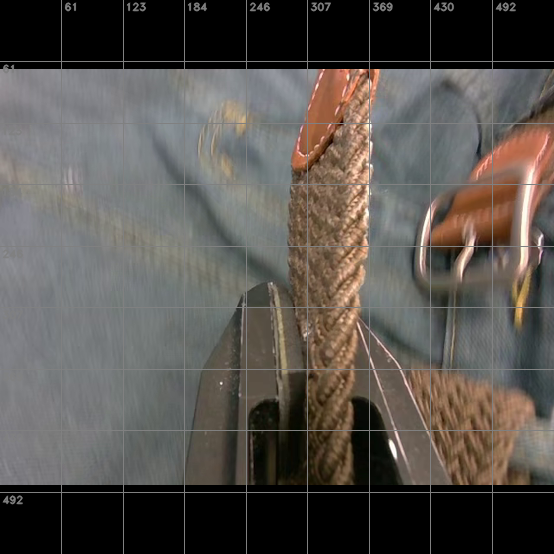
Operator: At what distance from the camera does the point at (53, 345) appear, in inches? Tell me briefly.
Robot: 6.3 in from the camera.
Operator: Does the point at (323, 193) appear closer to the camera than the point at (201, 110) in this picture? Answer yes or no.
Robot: yes
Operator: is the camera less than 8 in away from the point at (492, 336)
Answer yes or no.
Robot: yes
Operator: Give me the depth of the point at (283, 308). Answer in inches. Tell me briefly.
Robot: 2.9 in.
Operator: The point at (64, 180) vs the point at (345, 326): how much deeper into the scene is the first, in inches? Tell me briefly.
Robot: Something like 5.3 in.
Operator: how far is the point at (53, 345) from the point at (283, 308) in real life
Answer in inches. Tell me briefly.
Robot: Around 5.6 in.
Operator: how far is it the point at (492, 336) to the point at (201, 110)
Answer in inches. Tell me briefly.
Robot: Just about 8.0 in.
